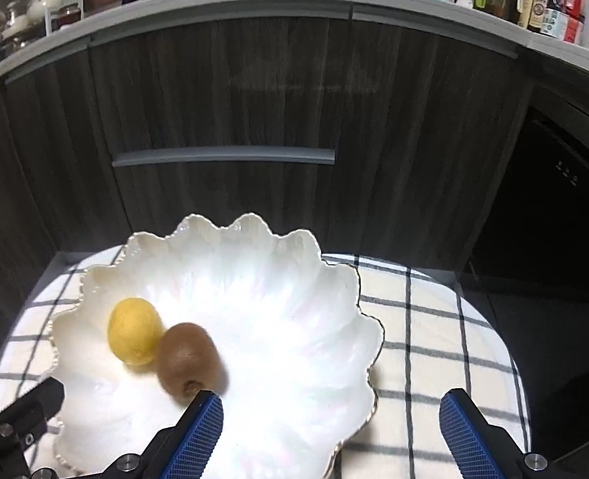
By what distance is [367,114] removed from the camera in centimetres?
69.7

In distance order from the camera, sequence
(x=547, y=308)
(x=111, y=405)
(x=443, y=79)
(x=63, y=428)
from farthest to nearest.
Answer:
1. (x=443, y=79)
2. (x=547, y=308)
3. (x=111, y=405)
4. (x=63, y=428)

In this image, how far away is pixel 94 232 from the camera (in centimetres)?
97.8

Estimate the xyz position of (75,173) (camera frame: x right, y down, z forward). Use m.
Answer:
(-0.653, -0.228, 0.835)

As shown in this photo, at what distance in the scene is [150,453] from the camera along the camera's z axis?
0.071 meters

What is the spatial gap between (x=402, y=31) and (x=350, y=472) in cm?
72.7

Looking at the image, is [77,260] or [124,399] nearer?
[124,399]

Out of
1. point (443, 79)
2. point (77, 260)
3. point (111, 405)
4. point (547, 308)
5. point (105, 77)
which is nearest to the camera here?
point (111, 405)

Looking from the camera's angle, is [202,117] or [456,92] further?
[202,117]

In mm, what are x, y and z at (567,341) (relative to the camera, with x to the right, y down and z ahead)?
(459, 150, 407)

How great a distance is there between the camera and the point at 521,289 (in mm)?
585

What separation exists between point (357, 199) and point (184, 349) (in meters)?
0.672

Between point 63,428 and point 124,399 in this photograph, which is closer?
point 63,428

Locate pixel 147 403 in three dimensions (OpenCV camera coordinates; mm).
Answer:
(-136, 138, 253)

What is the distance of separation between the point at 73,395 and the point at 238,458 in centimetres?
15.4

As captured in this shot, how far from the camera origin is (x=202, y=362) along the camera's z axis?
0.786ft

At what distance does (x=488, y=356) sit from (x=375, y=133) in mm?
565

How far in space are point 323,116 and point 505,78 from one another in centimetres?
42.1

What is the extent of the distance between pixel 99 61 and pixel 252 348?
77.8cm

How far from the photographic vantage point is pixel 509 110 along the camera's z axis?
618 mm

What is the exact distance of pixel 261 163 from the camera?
0.802 meters

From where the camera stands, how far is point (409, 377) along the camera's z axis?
278 millimetres

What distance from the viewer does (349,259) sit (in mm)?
403
